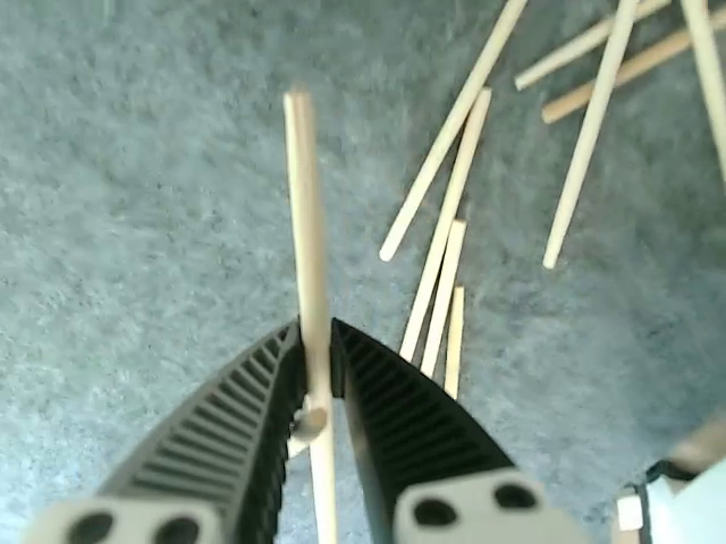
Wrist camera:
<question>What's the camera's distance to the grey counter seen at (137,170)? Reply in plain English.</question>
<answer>The range from the camera to the grey counter seen at (137,170) is 8.0 in.</answer>
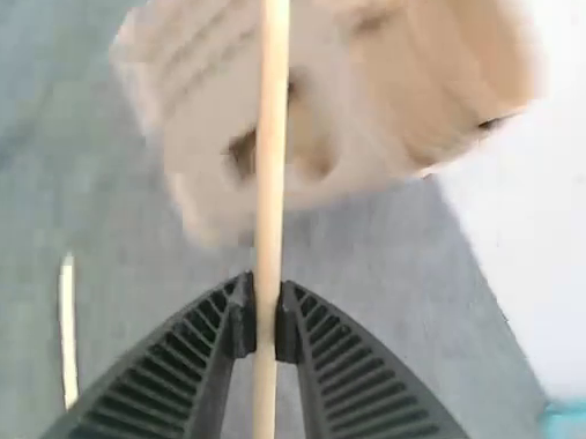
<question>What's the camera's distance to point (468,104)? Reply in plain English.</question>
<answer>The range from the camera to point (468,104) is 7.9 in.</answer>
